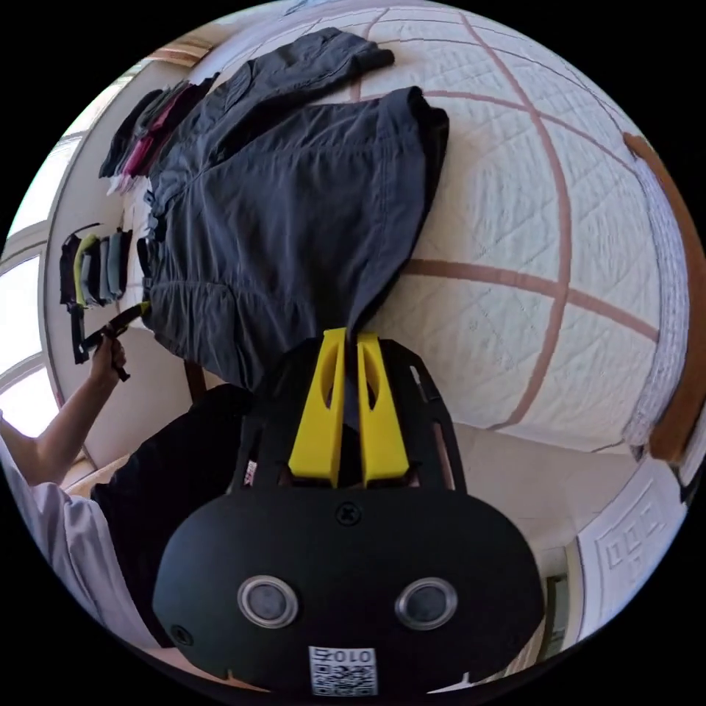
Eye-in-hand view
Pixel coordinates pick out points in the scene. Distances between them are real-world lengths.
Q: Work out how far the spot at pixel (x=469, y=421) is from the spot at pixel (x=466, y=433). Reply in plain English.
A: roughly 0.02 m
Q: Work out how far the spot at pixel (x=299, y=493) is from the spot at pixel (x=480, y=418). Reply in plain English.
A: roughly 0.20 m
Q: Work out how far the spot at pixel (x=437, y=265) is from the spot at pixel (x=488, y=418). Reply in plain English.
A: roughly 0.16 m
Q: Where along the depth axis is the spot at pixel (x=466, y=433), counting from the camera? Reply in plain English.
A: Estimated at 0.19 m.
Q: Depth reading at the spot at pixel (x=480, y=418)? Reply in plain English.
A: The depth is 0.18 m.
Q: Check which of the spot at pixel (x=469, y=421) and the spot at pixel (x=437, y=265) is farther from the camera. Reply in plain English.
A: I think the spot at pixel (x=469, y=421).
Q: Camera distance of the spot at pixel (x=299, y=493)? Reply in plain English.
A: The camera is 0.05 m from the spot at pixel (x=299, y=493).
Q: Depth reading at the spot at pixel (x=497, y=424)? Reply in plain English.
A: That's 0.18 m.
